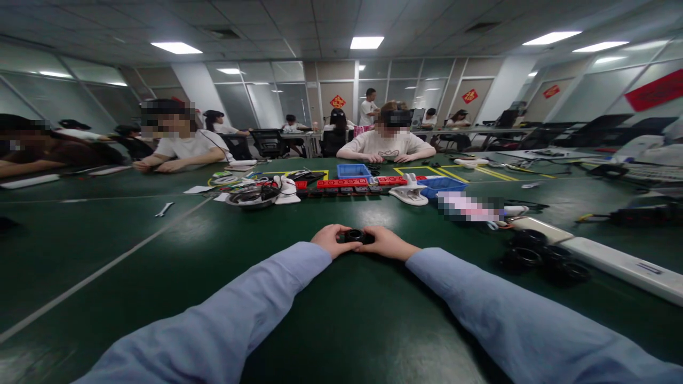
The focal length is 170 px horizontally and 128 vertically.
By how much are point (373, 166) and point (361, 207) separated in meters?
0.446

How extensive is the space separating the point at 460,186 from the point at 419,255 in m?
0.445

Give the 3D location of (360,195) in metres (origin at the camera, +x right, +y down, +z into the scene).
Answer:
(0.079, 0.007, 0.596)

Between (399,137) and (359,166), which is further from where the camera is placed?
(399,137)

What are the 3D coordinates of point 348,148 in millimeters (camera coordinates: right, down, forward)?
(68, -416, 1133)

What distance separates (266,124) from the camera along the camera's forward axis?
19.181ft

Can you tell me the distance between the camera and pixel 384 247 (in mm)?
318

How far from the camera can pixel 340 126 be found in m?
2.134

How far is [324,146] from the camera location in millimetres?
2663

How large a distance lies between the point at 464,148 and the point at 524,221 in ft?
13.966

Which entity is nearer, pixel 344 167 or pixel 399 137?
pixel 344 167

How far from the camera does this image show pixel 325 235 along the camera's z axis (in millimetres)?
332

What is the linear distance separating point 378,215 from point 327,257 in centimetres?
26.0

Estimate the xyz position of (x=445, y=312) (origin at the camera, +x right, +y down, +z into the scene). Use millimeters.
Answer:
(159, 235, 248)

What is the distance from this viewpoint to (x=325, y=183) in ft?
2.074

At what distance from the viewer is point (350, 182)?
2.064 ft

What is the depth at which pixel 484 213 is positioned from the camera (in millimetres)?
419

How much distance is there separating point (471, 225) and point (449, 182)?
27.5cm

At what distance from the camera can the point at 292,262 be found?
26.6 centimetres

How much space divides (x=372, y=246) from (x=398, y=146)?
1.093m
